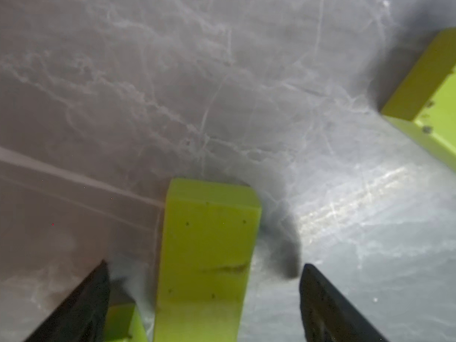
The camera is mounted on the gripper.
> displacement to the lime-green rectangular block @ 207,227, fingertip origin, gripper axes
I need it in inches. Positive means right and down and forward.
+0.0, -1.2, -0.2
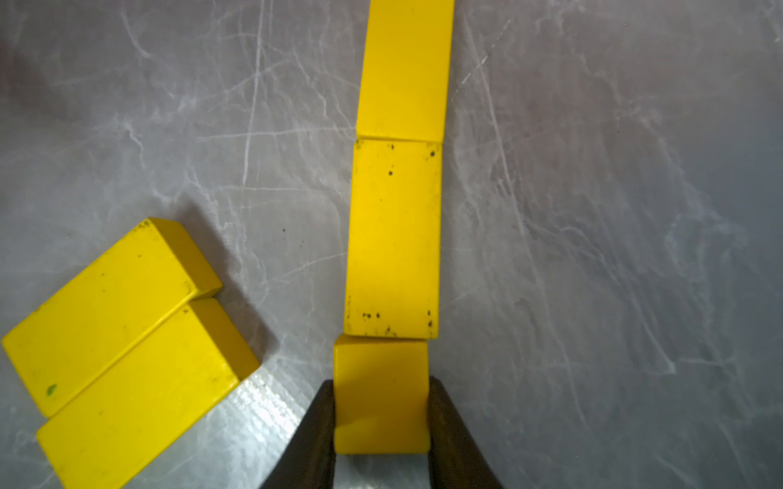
> displacement to the small yellow cube, fingertip origin, gripper axes
I need it in inches. Use signs: + is right and down and forward.
+0.0, -0.4, -0.1
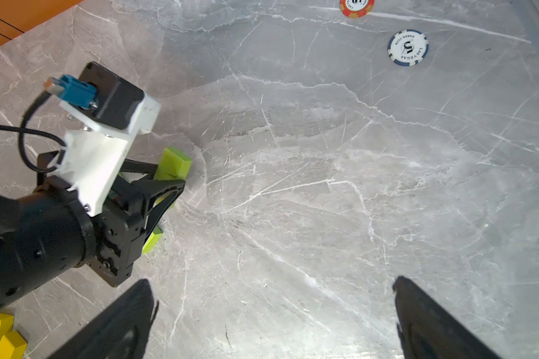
> displacement to the red poker chip @ 357,1, fingertip origin, gripper axes
I need it in inches. Count right and down and forward as positive.
+3.9, -4.3, +11.1
